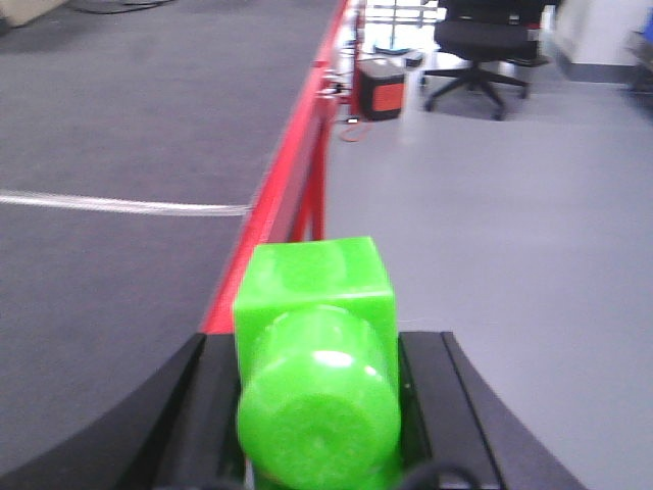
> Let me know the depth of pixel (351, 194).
219.9 cm
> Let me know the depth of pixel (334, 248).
12.0 cm
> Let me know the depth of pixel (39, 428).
41.0 cm
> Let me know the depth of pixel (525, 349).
148.8 cm
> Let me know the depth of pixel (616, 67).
311.3 cm
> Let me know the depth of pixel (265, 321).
9.8 cm
